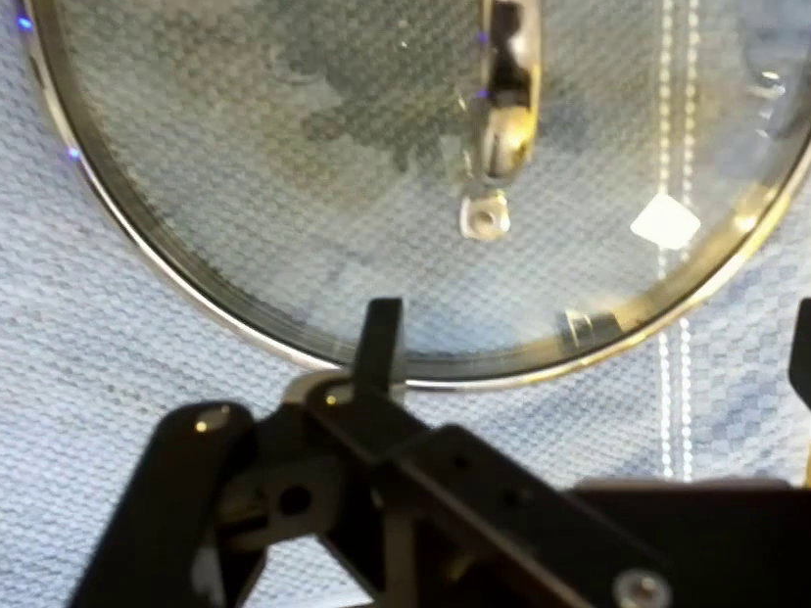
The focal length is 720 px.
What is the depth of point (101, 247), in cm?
23.4
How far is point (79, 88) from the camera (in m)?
0.216
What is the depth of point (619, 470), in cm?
29.9
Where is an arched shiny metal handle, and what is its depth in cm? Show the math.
Position in the image: (505, 131)
Edge pixels: (481, 70), (542, 73)
Apparent span = √((542 - 481)² + (73 - 70)²) = 61 px
Physical span ≈ 1.4 cm
Distance from the camera = focal length × physical span / apparent span = 720 × 1.4 / 61 = 16.5 cm
